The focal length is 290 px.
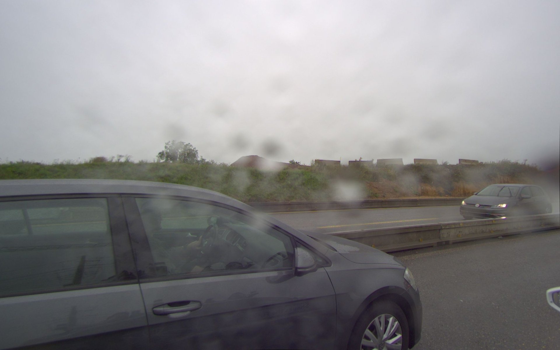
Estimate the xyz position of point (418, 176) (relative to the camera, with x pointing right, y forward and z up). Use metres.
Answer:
(16.04, 33.89, 0.11)

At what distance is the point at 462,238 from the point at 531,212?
2.55m

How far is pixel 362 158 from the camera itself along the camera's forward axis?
35.6 m

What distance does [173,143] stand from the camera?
2530 inches

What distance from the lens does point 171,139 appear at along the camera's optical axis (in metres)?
65.4

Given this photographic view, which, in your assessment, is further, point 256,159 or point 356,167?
point 256,159

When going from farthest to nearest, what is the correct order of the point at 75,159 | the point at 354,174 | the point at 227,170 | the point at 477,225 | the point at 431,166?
the point at 431,166 > the point at 354,174 > the point at 227,170 > the point at 75,159 > the point at 477,225

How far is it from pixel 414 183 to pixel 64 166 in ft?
106

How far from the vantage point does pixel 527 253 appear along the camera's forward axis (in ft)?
26.3

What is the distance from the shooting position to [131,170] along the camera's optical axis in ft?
60.2

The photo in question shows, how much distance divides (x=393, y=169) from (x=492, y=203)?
2340 centimetres

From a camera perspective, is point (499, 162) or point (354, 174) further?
point (499, 162)

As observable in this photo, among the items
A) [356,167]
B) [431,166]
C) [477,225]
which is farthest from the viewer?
[431,166]

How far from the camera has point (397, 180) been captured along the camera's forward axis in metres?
29.4

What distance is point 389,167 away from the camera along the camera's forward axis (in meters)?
34.1

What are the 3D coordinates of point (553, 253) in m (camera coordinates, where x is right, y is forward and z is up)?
(7.19, 7.61, -1.95)

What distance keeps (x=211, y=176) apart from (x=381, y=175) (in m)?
17.4

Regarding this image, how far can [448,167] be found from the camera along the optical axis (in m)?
36.1

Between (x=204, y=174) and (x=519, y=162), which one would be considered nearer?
(x=204, y=174)

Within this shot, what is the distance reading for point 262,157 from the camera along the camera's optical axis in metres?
39.4

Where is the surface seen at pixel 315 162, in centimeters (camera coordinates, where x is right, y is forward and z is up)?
(334, 2852, 142)

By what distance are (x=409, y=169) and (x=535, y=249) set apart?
27806mm

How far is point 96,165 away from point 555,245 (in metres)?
21.6
